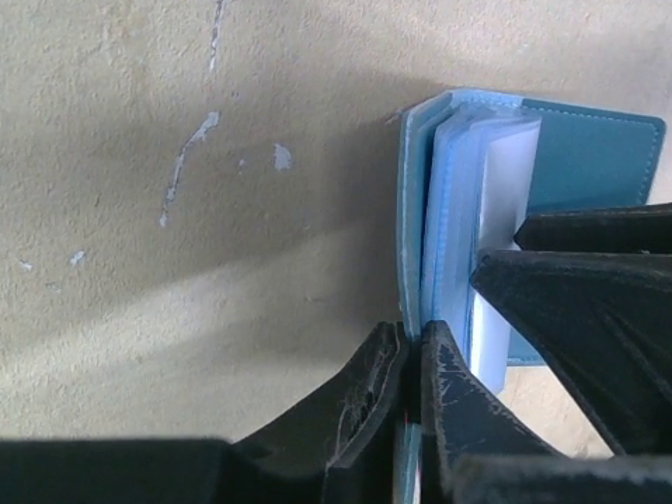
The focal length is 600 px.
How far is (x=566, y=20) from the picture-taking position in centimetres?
19.7

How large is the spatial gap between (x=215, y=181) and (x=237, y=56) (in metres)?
0.031

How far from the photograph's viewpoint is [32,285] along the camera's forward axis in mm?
146

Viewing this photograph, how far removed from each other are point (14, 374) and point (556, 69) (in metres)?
0.184

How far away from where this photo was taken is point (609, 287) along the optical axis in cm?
13.7

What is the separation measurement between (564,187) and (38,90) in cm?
14.8

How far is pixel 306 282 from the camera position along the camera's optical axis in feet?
0.605

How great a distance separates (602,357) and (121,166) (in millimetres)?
124

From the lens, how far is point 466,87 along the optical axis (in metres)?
0.186

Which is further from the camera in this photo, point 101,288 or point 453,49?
point 453,49

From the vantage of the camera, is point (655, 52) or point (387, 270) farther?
point (655, 52)

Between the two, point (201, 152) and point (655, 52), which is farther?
point (655, 52)

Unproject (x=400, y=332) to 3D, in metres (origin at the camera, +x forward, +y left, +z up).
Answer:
(0.131, -0.014, -0.017)

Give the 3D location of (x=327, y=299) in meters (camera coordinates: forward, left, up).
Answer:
(0.191, 0.002, -0.015)

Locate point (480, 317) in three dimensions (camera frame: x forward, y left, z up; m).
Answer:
(0.171, -0.042, -0.019)

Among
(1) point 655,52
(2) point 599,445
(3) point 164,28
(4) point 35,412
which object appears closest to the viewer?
(3) point 164,28

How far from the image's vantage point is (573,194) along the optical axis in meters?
0.193

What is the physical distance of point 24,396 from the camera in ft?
0.510

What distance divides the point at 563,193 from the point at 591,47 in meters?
0.062

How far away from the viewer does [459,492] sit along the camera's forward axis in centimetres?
3.1

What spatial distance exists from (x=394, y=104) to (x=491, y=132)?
0.126 feet

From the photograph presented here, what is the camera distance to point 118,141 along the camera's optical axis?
0.143 meters

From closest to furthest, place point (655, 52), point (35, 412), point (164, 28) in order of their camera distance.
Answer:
point (164, 28)
point (35, 412)
point (655, 52)
